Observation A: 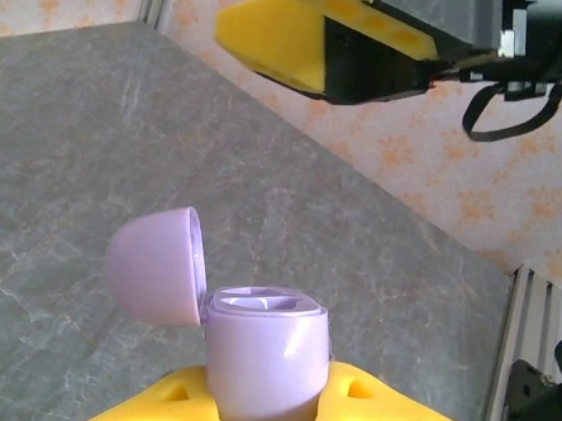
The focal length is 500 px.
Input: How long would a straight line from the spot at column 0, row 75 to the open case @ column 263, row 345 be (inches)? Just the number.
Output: 24.0
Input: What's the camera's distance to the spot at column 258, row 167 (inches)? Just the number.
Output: 25.2
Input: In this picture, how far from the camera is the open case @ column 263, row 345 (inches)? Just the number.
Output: 2.9
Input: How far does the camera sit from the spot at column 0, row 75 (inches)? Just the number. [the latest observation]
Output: 22.0
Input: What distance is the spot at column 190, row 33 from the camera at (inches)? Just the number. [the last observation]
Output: 33.5
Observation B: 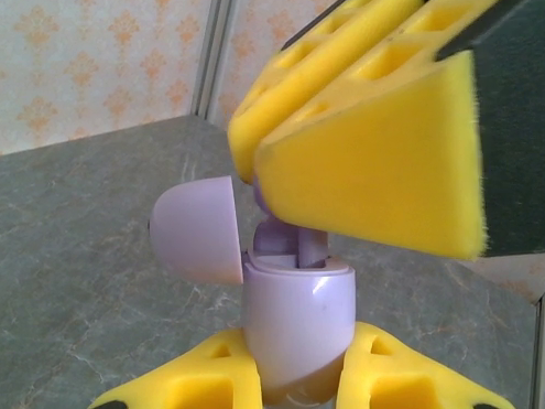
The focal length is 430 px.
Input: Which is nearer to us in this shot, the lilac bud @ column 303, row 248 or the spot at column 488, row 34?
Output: spot at column 488, row 34
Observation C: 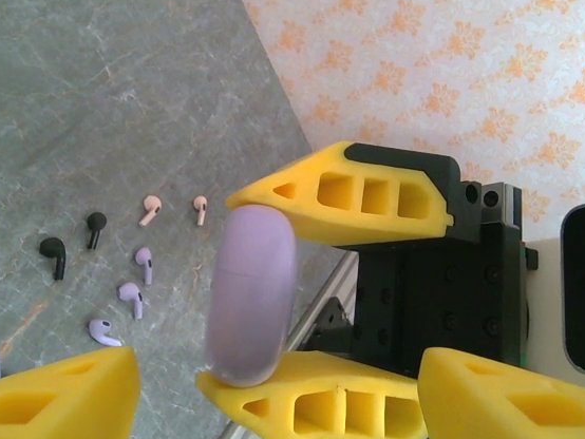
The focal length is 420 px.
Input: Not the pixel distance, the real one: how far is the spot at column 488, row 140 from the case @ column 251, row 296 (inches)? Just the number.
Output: 26.7
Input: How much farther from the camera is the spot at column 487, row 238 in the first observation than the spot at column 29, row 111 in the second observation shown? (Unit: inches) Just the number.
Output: 4.7
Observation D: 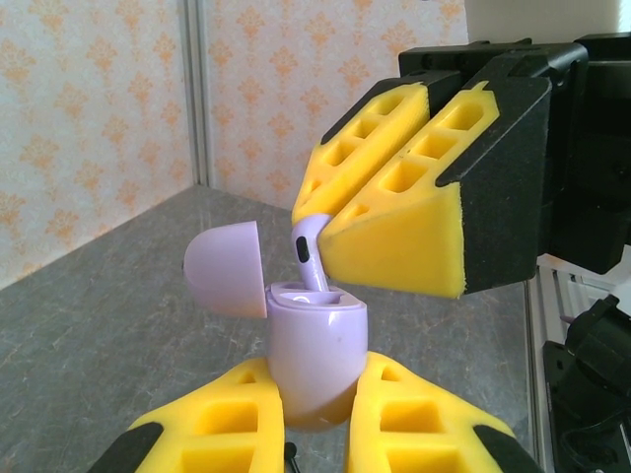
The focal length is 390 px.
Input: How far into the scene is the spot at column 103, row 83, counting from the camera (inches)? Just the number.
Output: 25.3
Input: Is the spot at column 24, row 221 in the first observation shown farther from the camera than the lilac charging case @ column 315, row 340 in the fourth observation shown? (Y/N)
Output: Y.
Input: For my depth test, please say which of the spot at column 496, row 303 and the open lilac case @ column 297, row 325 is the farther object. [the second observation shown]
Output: spot at column 496, row 303
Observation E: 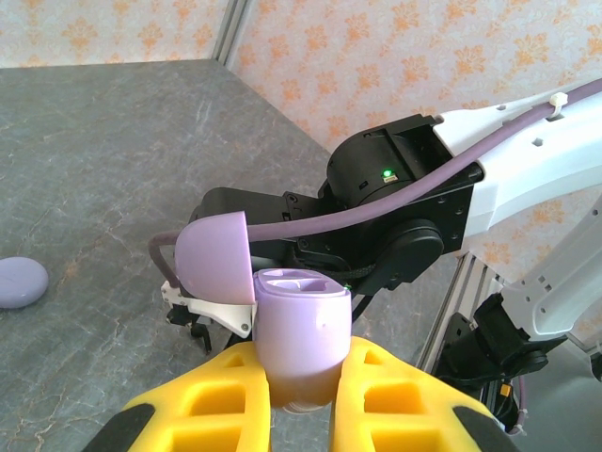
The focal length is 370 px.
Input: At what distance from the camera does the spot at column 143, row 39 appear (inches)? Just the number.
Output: 27.8
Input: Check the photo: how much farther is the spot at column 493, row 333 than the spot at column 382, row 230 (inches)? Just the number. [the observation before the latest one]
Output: 18.0
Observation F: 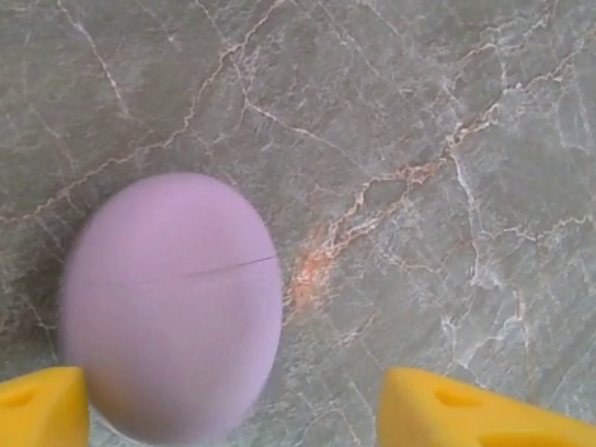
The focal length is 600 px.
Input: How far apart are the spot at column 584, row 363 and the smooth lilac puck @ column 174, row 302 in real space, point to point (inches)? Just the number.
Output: 6.9
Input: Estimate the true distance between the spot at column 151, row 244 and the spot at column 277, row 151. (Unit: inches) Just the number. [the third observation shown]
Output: 11.7
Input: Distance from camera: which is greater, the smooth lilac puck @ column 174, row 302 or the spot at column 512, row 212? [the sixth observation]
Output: spot at column 512, row 212
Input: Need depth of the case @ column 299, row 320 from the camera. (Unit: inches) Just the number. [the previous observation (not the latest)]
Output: 2.9
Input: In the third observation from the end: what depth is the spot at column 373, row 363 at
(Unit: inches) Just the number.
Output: 3.2
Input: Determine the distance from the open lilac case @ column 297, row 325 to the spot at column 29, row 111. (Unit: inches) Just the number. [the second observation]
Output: 26.5
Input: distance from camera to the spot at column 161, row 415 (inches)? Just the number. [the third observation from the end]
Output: 2.5
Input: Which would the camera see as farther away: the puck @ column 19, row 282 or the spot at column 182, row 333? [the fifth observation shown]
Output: spot at column 182, row 333
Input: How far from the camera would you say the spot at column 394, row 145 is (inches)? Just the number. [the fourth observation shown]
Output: 4.8
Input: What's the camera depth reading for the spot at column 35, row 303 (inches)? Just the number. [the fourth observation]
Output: 21.0
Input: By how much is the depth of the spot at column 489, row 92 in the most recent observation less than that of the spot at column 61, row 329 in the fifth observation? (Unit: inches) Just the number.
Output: 5.5
